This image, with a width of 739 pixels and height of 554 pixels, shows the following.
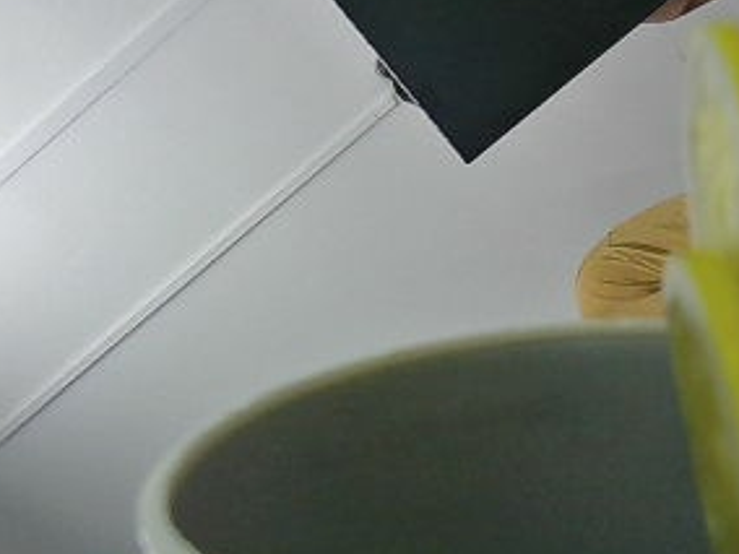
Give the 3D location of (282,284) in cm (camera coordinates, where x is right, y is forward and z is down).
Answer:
(-19.1, 271.8, 1.7)

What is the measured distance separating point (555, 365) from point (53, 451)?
2.793 metres

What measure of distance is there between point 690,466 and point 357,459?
0.142ft

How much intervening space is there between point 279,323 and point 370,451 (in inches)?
102.61

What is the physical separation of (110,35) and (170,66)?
0.429ft

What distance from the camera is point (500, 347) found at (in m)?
0.156

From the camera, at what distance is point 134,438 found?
2.828 meters

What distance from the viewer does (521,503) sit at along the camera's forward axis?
159 millimetres

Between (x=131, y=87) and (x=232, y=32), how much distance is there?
238 millimetres

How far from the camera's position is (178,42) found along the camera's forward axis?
2511mm

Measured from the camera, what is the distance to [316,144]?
260.8cm

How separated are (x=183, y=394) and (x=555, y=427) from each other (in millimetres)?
2686

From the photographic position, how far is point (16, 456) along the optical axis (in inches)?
110.93

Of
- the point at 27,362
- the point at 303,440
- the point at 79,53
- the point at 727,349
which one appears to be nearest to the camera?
the point at 727,349

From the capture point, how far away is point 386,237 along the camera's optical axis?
269.5 cm

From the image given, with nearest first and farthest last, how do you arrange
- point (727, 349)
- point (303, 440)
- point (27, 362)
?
point (727, 349)
point (303, 440)
point (27, 362)

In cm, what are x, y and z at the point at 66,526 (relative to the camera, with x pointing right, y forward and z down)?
(-69.7, 289.7, 57.9)

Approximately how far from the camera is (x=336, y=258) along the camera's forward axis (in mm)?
2705

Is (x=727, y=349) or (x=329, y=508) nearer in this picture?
(x=727, y=349)

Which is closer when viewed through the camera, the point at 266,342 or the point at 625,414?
the point at 625,414

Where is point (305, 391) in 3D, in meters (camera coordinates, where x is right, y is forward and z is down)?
(-0.008, 0.147, 0.014)

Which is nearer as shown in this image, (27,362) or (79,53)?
(79,53)

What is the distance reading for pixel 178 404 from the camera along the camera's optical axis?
110.42 inches
